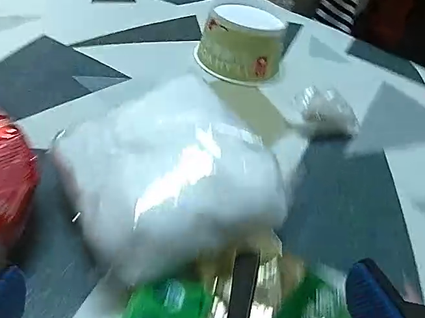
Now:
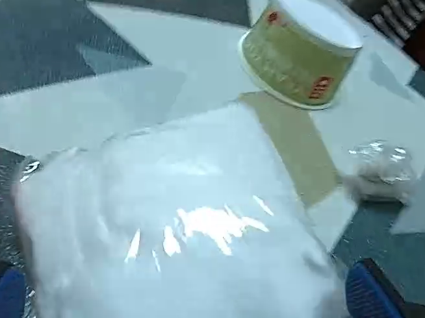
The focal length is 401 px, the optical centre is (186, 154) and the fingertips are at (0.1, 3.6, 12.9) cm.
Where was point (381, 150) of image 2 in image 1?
[313, 94]
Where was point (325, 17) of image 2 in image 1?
[257, 14]
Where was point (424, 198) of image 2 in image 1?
[370, 128]
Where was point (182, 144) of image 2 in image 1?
[158, 99]
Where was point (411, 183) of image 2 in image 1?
[349, 115]
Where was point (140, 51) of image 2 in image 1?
[121, 71]
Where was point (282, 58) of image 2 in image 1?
[226, 51]
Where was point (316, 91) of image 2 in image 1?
[259, 69]
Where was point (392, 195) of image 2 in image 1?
[335, 128]
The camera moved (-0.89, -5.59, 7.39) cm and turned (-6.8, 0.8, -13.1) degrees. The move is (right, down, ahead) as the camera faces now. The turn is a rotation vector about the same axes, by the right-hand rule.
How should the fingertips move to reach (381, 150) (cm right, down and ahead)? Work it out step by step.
Same point in image 1: (313, 94)
Lens distortion: significant, but it mostly cancels in the depth
Without the rotation = (313, 94) rotated by (6.8, -0.8, 13.1) degrees = (325, 76)
Disparity in y = 76 − 150 = -74 px
Pixels from centre = 76 − 154 = -78 px
Depth = (focal length × move down − pixels from centre × move ahead) ÷ disparity = (401 × (-5.59) − (-78) × 7.39) ÷ (-74) = (-2241.59 − (-576.42)) ÷ (-74) = -1665.17 ÷ (-74) = 22.5 cm
Right of the camera ≈ 11.9 cm
Down from the camera ≈ -0.2 cm
From the fingertips = (right, down, depth) − fingertips = (11.9, -0.2, 22.5) − (0.1, 3.6, 12.9) = (11.8, -3.8, 9.6) cm
Between the fingers? no
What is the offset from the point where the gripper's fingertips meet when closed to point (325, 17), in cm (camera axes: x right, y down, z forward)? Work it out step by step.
Same point in image 1: (257, 14)
Lens distortion: too large to triangulate
Estimated depth ≈ 25.5 cm
Right of the camera ≈ 9.7 cm
Down from the camera ≈ -9.6 cm
From the fingertips = (right, down, depth) − fingertips = (9.7, -9.6, 25.5) − (0.1, 3.6, 12.9) = (9.6, -13.2, 12.6) cm
Between the fingers? no
